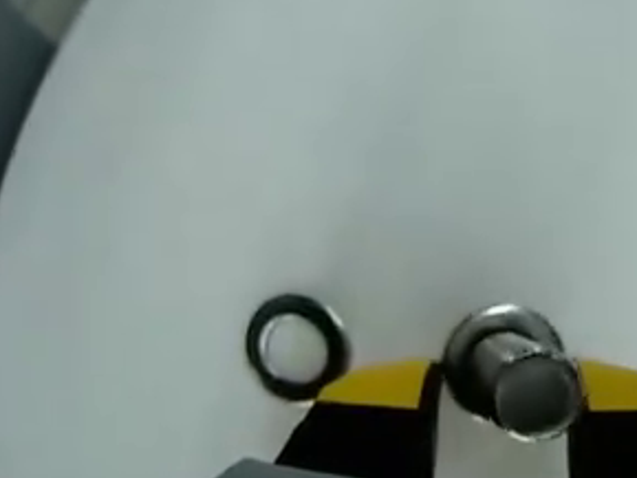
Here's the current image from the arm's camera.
The spot at (x=521, y=236) has a depth from the camera of fourteen centimetres.
The distance from the camera to the spot at (x=305, y=375) is fifteen centimetres.
The estimated distance from the spot at (x=292, y=135) to the spot at (x=159, y=223) is six centimetres.
From where the picture was taken, the spot at (x=336, y=56) is about sixteen centimetres away.
The estimated distance from the spot at (x=120, y=241) to the spot at (x=336, y=56) is eleven centimetres.
A string stretched from the spot at (x=521, y=236) to the spot at (x=126, y=216) would measure fifteen centimetres.
Looking through the camera, the spot at (x=120, y=241) is about eighteen centimetres away.
